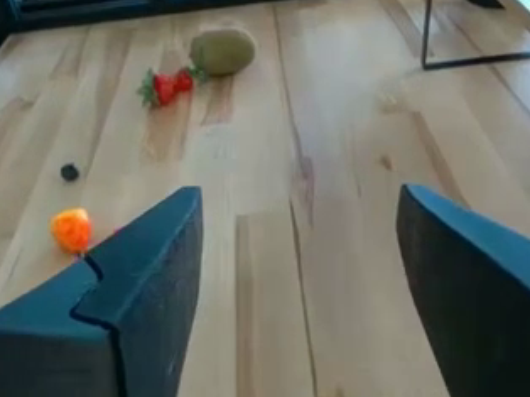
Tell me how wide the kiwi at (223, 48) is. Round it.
I'd estimate 5 cm.

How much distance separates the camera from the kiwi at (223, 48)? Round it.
Roughly 60 cm from the viewpoint.

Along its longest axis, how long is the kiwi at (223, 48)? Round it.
7 cm, roughly.

